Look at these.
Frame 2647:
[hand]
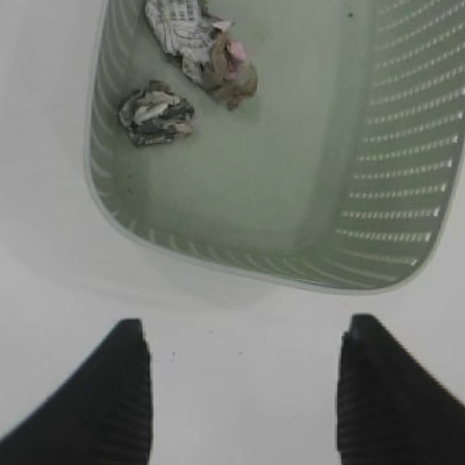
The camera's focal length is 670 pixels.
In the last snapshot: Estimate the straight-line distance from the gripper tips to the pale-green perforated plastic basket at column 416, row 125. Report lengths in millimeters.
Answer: 226
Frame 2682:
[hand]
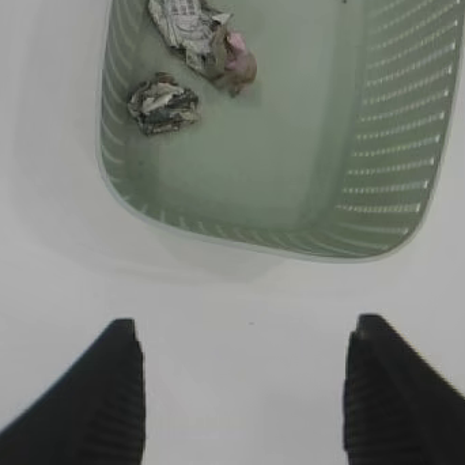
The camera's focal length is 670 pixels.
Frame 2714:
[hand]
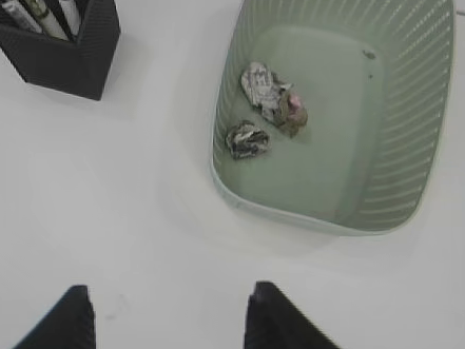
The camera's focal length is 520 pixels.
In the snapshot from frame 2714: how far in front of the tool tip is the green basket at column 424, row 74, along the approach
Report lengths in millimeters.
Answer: 301
